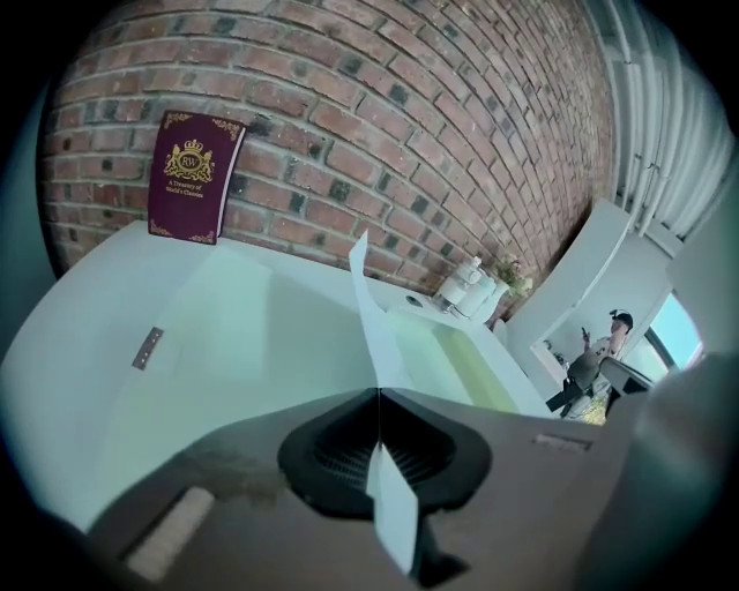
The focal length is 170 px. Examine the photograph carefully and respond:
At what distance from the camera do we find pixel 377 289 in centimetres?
45.0

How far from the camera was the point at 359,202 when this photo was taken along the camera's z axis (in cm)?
34.8

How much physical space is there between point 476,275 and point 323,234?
0.429 metres

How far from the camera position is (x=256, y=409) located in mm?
139

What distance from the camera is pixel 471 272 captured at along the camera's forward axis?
1.514 ft

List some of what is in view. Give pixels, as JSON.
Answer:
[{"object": "dark red book", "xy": [193, 173]}]

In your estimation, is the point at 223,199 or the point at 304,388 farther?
the point at 223,199

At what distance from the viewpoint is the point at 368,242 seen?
1.381 ft

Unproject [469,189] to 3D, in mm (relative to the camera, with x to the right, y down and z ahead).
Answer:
(262, -299, 397)

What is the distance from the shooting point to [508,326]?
1016mm

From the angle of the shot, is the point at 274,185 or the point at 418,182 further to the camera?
the point at 418,182

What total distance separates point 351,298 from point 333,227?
0.163 meters

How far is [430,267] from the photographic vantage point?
545 mm

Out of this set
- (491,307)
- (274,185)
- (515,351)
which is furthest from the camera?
(515,351)

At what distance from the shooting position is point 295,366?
0.197 meters

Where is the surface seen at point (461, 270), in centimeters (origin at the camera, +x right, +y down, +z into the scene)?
(26.1, -8.4, 48.4)

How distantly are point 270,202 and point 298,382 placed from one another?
1.066 ft

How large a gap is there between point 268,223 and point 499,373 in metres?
0.729
